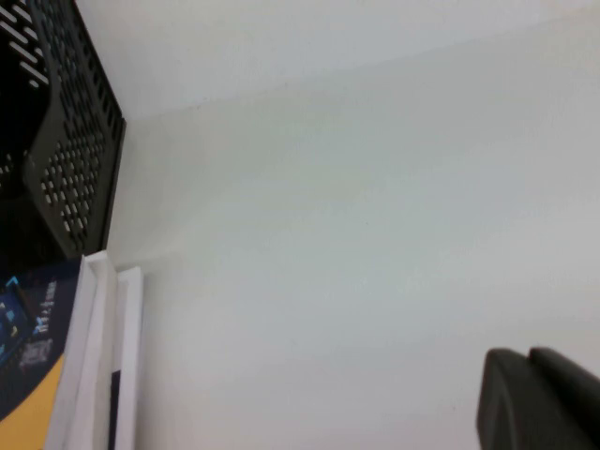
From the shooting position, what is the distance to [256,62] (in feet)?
1.89

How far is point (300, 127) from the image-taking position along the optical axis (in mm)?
521

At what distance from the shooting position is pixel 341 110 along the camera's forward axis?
533 millimetres

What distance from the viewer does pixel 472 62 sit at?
0.56 m

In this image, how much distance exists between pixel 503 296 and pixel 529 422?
0.26 m

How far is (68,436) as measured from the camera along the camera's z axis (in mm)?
259

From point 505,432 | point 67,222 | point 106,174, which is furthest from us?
point 106,174

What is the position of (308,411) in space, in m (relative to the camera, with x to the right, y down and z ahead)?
(0.006, 0.090, 0.296)

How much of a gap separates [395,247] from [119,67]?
1.130ft

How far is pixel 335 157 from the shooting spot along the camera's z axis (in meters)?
0.47

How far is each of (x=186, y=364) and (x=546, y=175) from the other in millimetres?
279

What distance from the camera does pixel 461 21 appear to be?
58.0cm

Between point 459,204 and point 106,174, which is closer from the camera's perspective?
point 459,204

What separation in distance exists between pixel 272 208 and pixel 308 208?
0.03 m

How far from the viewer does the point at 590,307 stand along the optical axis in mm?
316

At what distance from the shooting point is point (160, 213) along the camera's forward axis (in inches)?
17.89

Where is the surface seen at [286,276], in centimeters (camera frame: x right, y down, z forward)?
(-0.8, 2.6, 37.6)

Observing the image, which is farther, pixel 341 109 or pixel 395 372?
pixel 341 109

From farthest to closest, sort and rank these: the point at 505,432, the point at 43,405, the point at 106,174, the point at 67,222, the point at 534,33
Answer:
the point at 534,33 > the point at 106,174 > the point at 67,222 > the point at 43,405 > the point at 505,432

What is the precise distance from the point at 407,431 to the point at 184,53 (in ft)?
1.40

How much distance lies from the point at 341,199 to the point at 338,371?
156 mm

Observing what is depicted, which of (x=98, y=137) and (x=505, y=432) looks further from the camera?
(x=98, y=137)

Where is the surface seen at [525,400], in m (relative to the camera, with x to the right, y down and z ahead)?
(0.037, 0.026, 0.092)
